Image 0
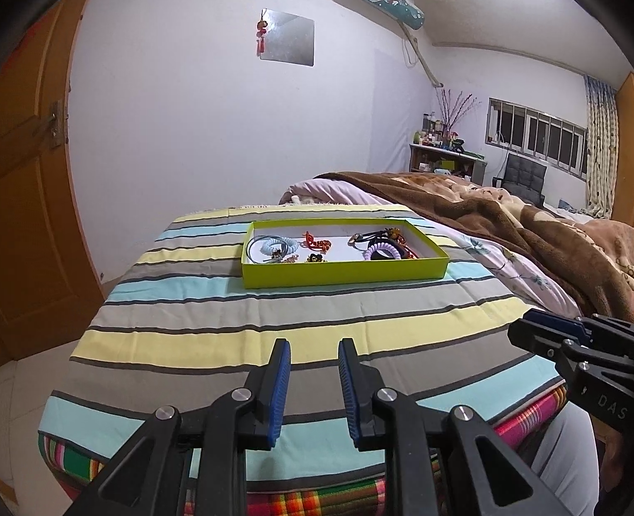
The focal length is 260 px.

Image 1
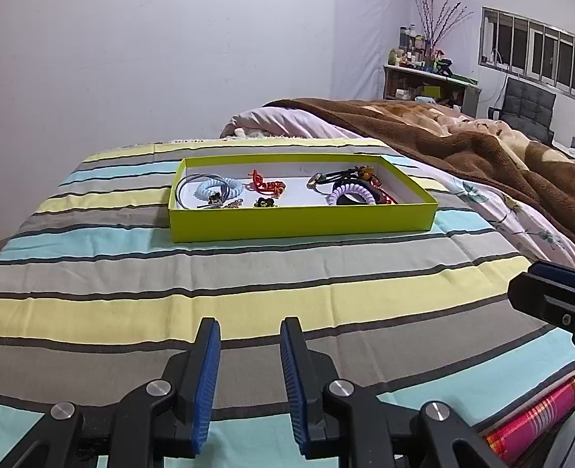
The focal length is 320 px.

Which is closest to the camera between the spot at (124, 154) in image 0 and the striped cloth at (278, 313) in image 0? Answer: the striped cloth at (278, 313) in image 0
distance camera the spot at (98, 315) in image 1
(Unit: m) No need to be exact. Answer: approximately 0.20 m
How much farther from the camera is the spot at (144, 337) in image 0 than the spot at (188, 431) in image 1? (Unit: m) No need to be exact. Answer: 0.15 m
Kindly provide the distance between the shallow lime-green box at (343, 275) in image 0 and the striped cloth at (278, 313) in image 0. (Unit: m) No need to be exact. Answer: approximately 0.09 m
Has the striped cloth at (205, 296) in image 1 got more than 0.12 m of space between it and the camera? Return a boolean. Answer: true
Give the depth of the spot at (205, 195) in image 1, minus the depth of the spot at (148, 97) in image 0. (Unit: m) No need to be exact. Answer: -0.52 m
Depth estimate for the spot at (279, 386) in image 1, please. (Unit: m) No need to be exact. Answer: approximately 0.17 m
